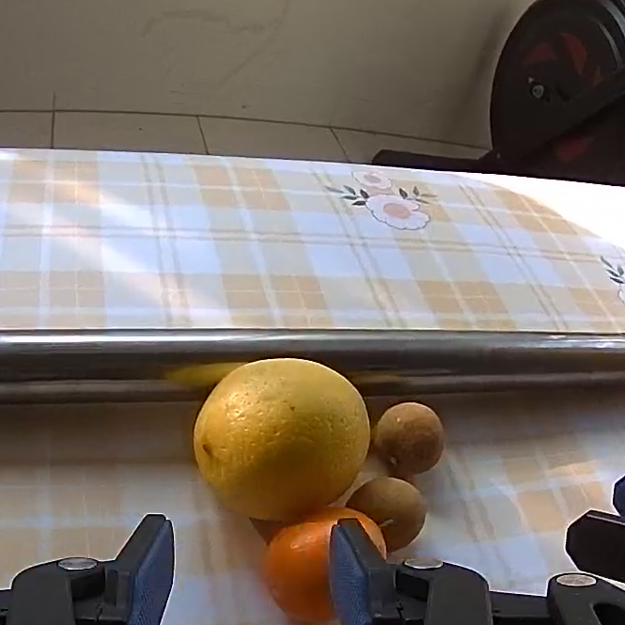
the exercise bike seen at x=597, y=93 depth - 101.9 cm.
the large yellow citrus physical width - 5.6 cm.
